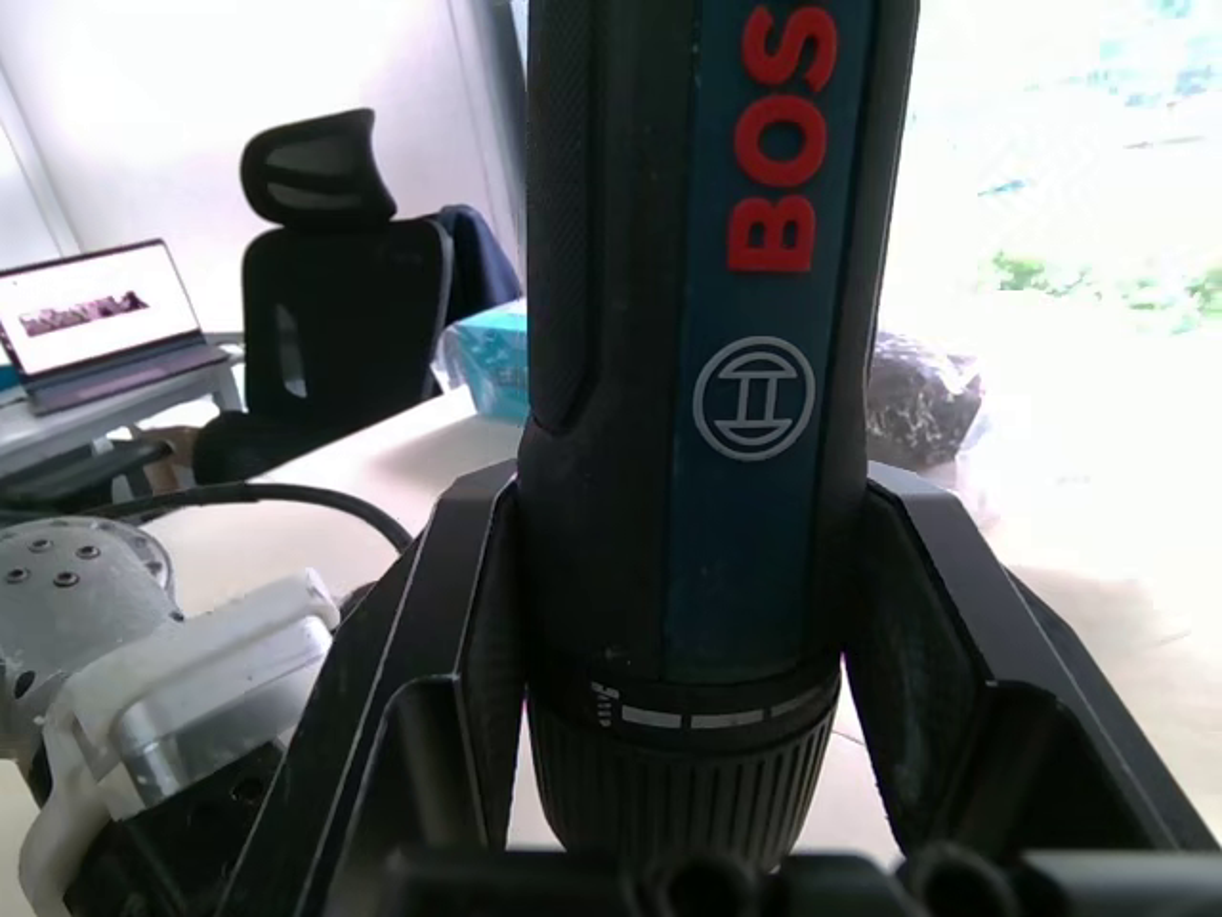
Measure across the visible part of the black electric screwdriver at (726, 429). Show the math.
True size ≈ 3.2 cm
Edges: (530, 425), (864, 433)
Size in the image = sqrt((864 - 530)^2 + (433 - 425)^2) = 334 px
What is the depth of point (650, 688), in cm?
7.5
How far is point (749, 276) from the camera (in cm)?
6.3
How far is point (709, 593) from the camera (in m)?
0.072
